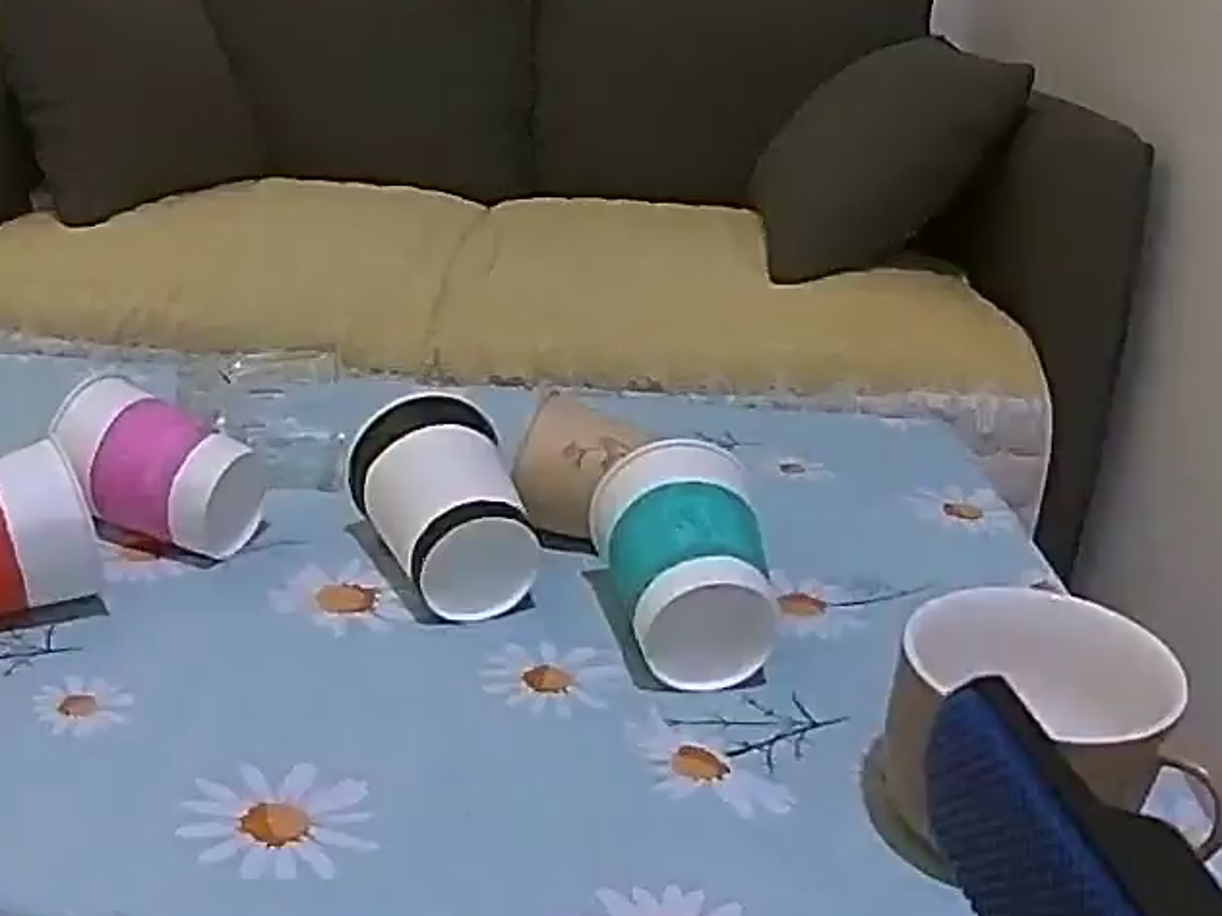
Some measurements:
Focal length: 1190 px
> To stack the beige mug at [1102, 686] on top of the pink cup, which way across the picture must the beige mug be moved, left or right?
left
> If the camera faces along -z, as in OpenGL, which would have the larger z coordinate, the beige mug or the pink cup?
the beige mug
> If this image were projected onto a thin translucent screen, which side of the pink cup would the beige mug seem to be on, right or left, to someone standing behind the screen?
left
> Scrolling through this picture from its lower end, which of the pink cup or the beige mug do you come across first?
the beige mug
> Would a student be correct in claiming the camera is closer to the pink cup than to the beige mug?
no
